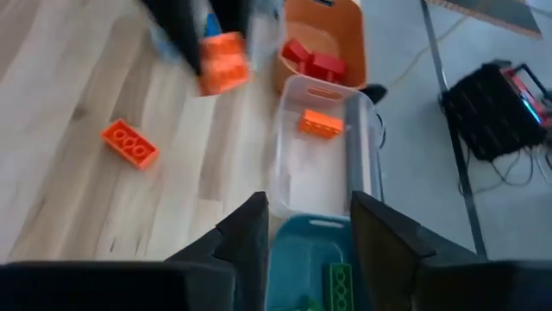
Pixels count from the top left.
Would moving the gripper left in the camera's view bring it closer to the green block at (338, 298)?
no
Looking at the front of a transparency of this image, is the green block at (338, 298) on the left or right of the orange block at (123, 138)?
right
